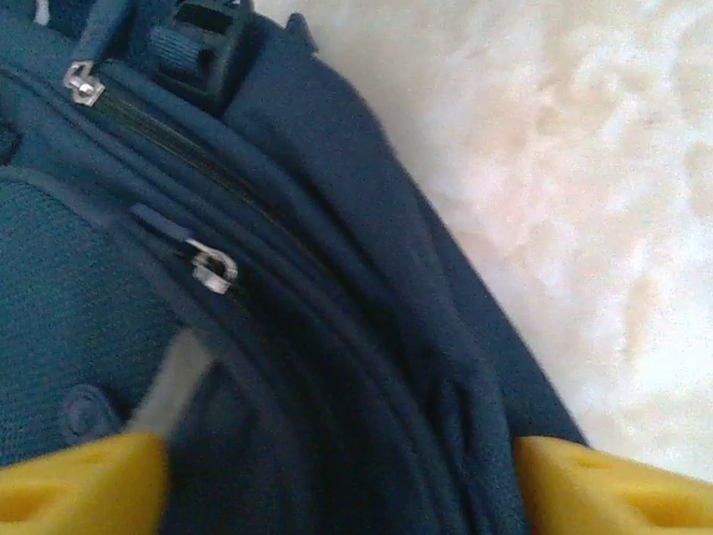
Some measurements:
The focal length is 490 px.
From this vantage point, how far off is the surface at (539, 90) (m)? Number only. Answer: 0.149
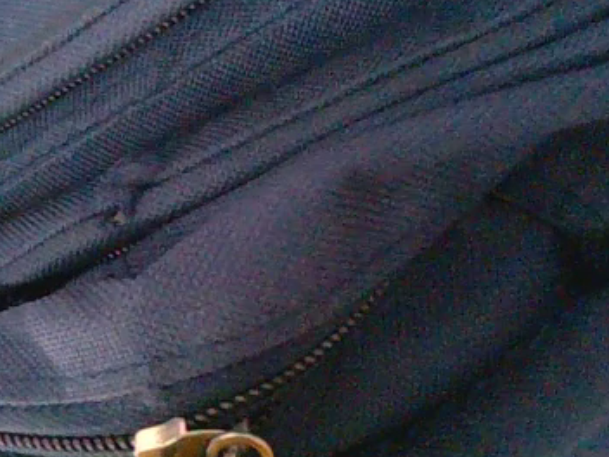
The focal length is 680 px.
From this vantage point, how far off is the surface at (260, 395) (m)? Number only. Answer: 0.084
